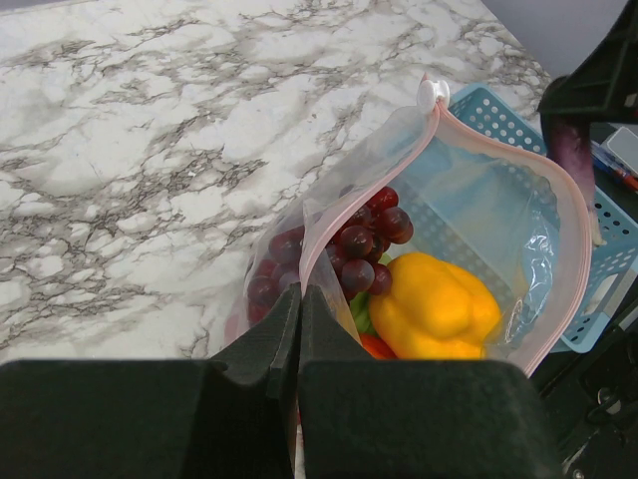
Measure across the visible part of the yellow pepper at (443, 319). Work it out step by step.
Real span ≈ 6.5 cm
Opposite edges: (386, 293), (485, 338)
Apparent span = √((485 - 386)² + (338 - 293)²) = 109 px
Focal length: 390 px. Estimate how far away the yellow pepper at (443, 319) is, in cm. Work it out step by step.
Distance from the camera = focal length × real span / apparent span = 390 × 6.5 / 109 = 23.3 cm
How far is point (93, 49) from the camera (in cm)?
49.6
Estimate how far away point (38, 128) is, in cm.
43.7
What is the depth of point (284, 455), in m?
0.071
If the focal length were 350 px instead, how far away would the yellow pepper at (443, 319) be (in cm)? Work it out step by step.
Distance from the camera = focal length × real span / apparent span = 350 × 6.5 / 109 = 20.9 cm
